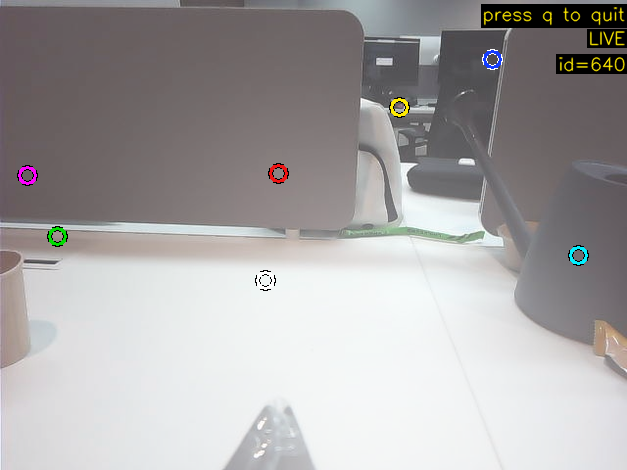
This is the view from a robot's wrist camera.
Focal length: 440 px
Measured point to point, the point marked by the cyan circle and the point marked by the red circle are 416 millimeters apart.
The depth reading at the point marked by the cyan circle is 458 millimeters.
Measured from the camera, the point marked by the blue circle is 2719 millimeters away.
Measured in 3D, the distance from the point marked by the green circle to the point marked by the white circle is 385 millimeters.
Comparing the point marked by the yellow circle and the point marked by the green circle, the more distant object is the point marked by the yellow circle.
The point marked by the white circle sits 586 millimeters from the camera.
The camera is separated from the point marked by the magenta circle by 711 millimeters.
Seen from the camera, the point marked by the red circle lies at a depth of 688 millimeters.
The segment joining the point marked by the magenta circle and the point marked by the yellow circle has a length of 3482 millimeters.
